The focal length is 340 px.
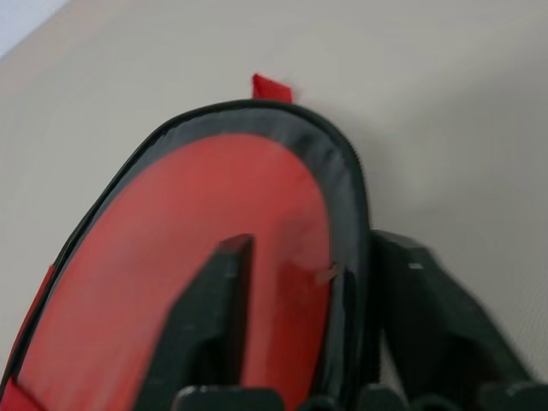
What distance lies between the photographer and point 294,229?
11.1 cm

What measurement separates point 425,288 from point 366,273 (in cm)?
1.9

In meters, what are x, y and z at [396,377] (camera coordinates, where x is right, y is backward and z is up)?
(0.029, -0.076, -0.039)

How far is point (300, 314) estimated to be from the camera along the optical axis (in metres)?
0.095

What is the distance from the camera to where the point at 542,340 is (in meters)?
0.093

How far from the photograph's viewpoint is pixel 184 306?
6.5cm

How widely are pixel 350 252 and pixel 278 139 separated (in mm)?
57

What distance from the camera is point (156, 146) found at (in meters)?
0.180

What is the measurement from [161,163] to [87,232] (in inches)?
2.27

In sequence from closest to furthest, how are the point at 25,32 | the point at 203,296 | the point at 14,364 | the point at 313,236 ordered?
the point at 203,296
the point at 313,236
the point at 14,364
the point at 25,32

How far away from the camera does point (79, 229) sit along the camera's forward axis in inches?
7.34

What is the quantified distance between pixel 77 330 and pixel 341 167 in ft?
0.430

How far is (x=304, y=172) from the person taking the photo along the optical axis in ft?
0.387

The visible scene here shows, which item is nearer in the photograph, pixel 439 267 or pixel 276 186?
pixel 439 267

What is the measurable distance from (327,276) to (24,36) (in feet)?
2.021

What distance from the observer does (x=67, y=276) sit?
0.556 feet

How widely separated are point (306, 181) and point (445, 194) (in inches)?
1.98

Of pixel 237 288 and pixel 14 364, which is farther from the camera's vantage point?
pixel 14 364

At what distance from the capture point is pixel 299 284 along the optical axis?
3.94 inches

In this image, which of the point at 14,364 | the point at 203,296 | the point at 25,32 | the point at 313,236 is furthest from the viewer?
the point at 25,32

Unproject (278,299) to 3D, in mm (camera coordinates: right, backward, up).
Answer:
(3, -102, -29)

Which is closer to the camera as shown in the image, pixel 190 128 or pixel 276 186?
pixel 276 186

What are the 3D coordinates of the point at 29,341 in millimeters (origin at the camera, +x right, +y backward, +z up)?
(-114, -159, -65)
